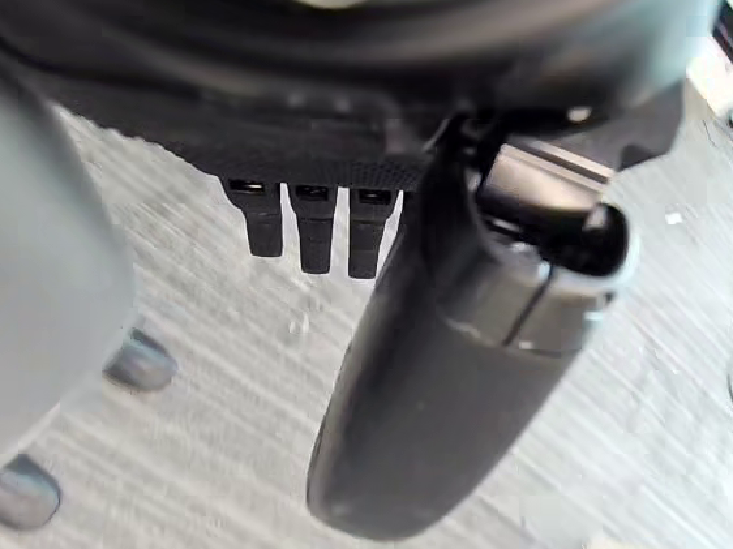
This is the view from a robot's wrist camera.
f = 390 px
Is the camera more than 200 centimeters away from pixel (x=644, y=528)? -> Nope
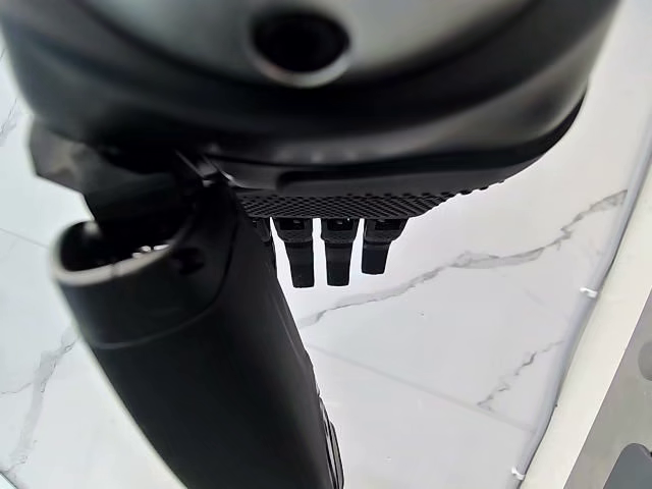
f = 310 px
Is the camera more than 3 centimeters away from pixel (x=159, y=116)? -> Yep
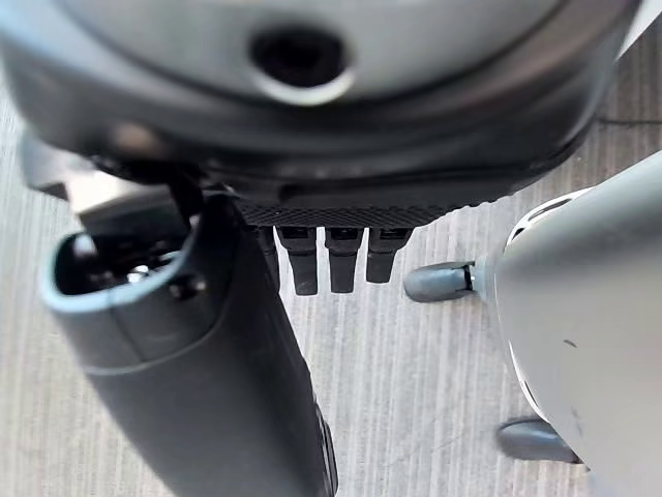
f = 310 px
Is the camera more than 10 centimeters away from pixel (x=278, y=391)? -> Nope
